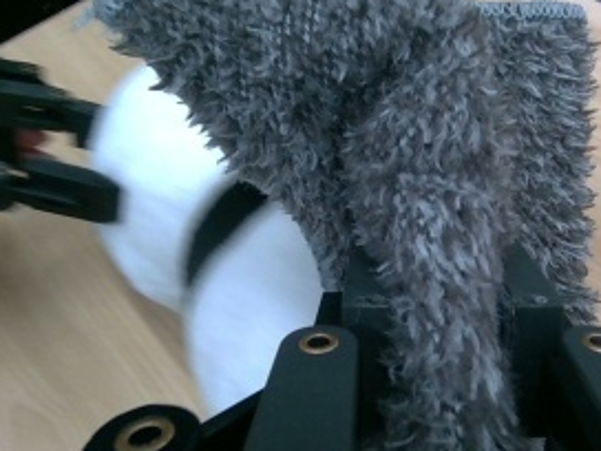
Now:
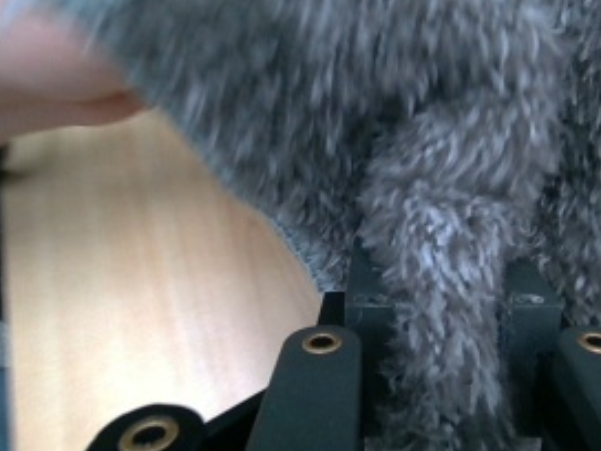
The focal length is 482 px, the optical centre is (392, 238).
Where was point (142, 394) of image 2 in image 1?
out of view
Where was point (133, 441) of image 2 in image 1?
on the gripper
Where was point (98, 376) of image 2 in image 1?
out of view
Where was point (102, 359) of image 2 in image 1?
out of view
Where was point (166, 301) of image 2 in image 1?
out of view
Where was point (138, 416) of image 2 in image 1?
on the gripper
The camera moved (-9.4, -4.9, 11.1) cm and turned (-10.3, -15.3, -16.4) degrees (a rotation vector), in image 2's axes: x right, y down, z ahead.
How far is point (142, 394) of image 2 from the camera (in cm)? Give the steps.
Same point in image 1: out of view, so can't triangulate
Estimated depth ~ 19.6 cm
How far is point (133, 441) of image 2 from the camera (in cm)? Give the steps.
Same point in image 1: it moves with the camera, so can't triangulate
Estimated depth ~ 5.8 cm
